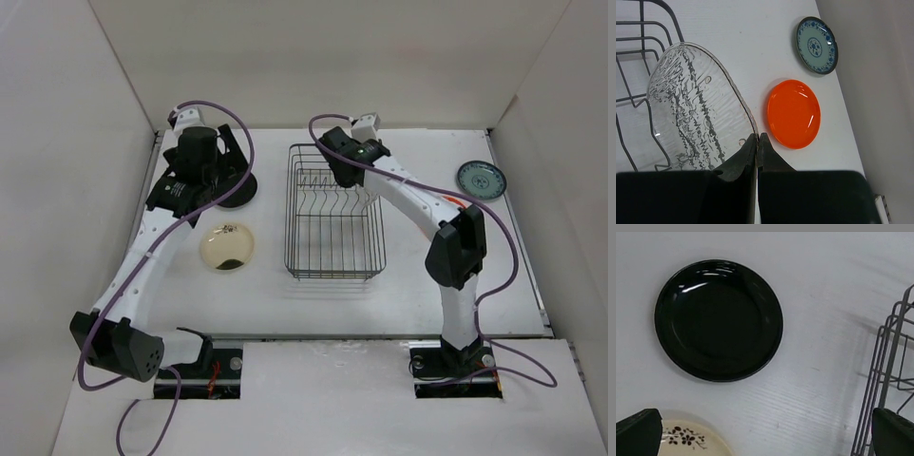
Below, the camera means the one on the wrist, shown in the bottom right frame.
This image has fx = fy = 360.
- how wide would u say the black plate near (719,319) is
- ~15.3 centimetres
